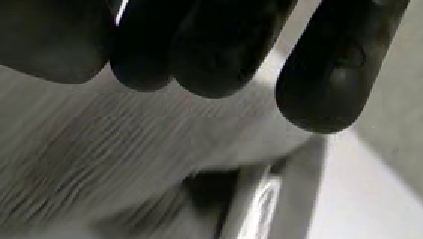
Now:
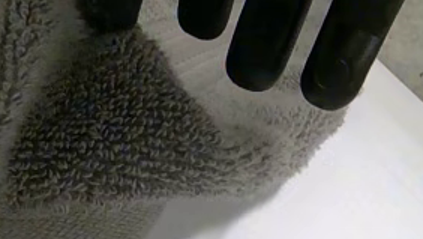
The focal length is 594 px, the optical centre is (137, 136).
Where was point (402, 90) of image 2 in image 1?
[377, 164]
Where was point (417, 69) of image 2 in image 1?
[392, 146]
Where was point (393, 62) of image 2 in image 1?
[370, 137]
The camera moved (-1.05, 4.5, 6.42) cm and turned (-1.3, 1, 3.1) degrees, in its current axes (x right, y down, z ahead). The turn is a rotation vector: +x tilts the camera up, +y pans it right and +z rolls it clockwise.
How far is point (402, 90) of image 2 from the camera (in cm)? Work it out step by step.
Match in image 1: (377, 164)
Lens distortion: small
With the camera's turn undone = (377, 164) rotated by (1.3, -1, -3.1) degrees = (366, 138)
Parallax in y = 138 - 90 = 48 px
Pixels from centre = 138 - 136 = 2 px
Depth = (focal length * move down - pixels from centre * move ahead) / parallax = (594 * 4.5 - 2 * 6.42) / 48 = (2673 - 12.84) / 48 = 2660.16 / 48 = 55.4 cm
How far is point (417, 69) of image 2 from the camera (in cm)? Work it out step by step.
Match in image 1: (392, 146)
Lens distortion: small
With the camera's turn undone = (392, 146) rotated by (1.3, -1, -3.1) degrees = (380, 119)
Parallax in y = 119 - 69 = 50 px
Pixels from centre = 119 - 136 = -17 px
Depth = (focal length * move down - pixels from centre * move ahead) / parallax = (594 * 4.5 - (-17) * 6.42) / 50 = (2673 - (-109.14)) / 50 = 2782.14 / 50 = 55.6 cm
